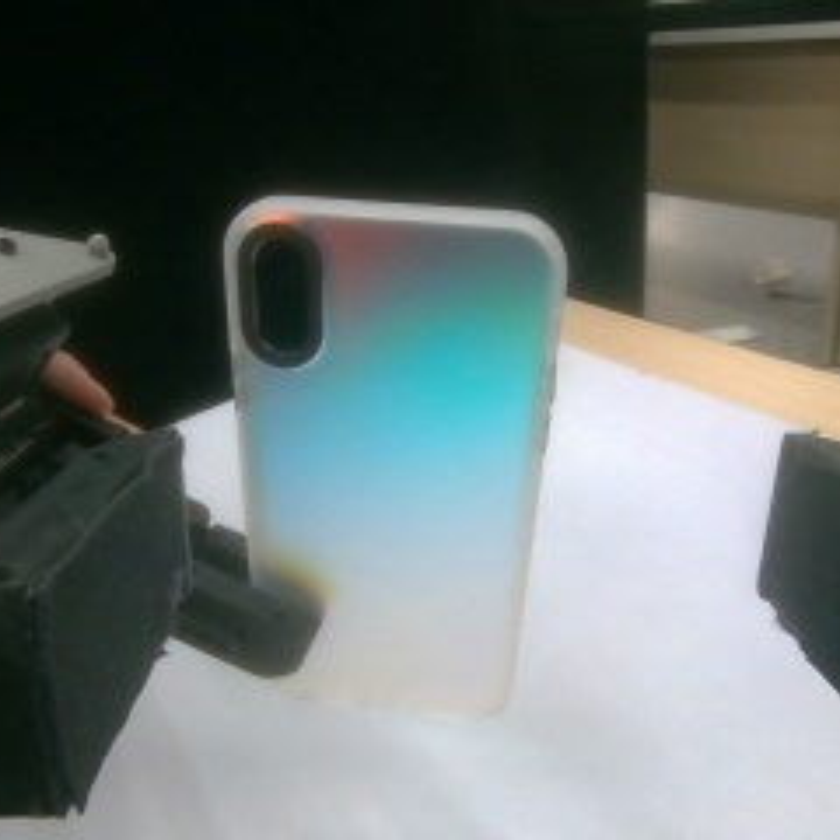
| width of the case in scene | 7.2 centimetres |
